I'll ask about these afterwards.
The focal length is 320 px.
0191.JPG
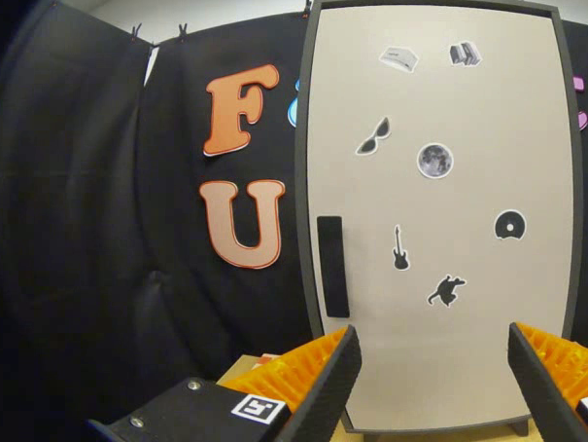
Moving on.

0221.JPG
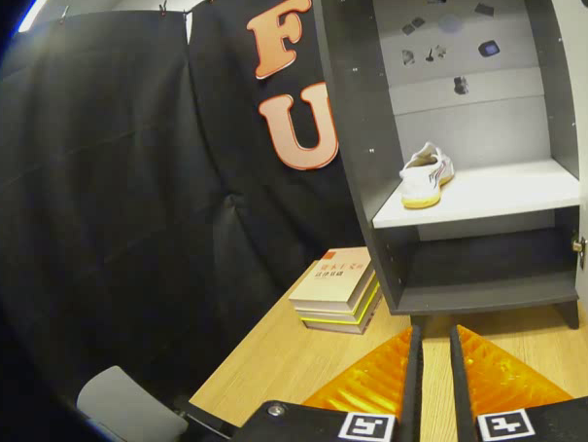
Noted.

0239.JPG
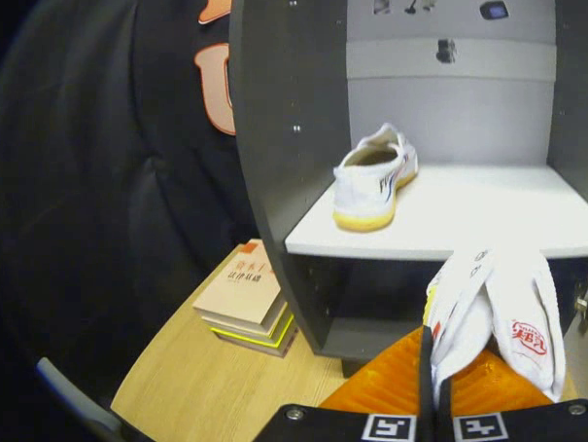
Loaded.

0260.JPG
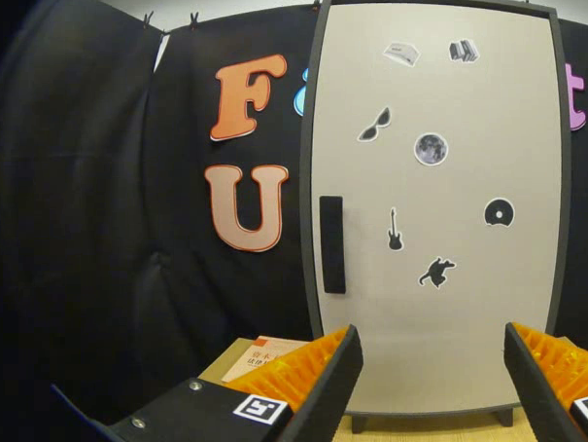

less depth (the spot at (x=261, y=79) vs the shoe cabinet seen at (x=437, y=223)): the shoe cabinet seen at (x=437, y=223)
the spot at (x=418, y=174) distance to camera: 384mm
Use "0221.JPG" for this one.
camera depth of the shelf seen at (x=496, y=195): 412mm
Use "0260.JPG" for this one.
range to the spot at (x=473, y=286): 374mm
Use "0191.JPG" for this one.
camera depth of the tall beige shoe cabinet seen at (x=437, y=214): 320mm
